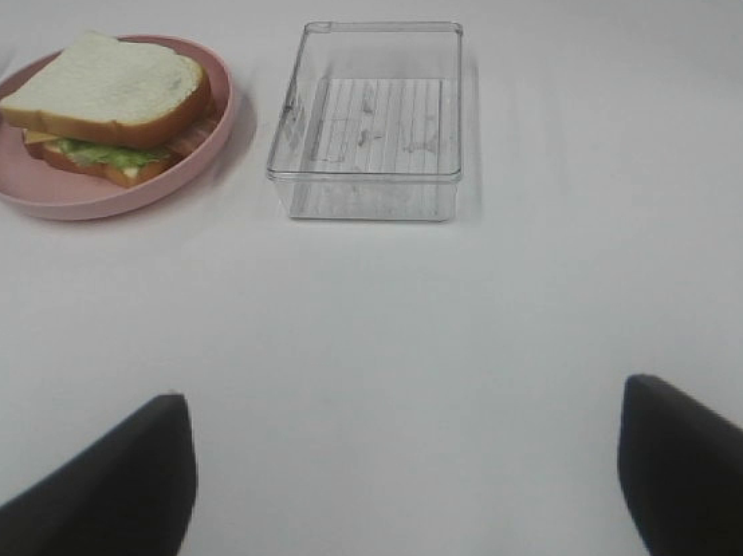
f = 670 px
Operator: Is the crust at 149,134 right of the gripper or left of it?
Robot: left
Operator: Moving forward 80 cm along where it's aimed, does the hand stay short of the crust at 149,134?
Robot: nope
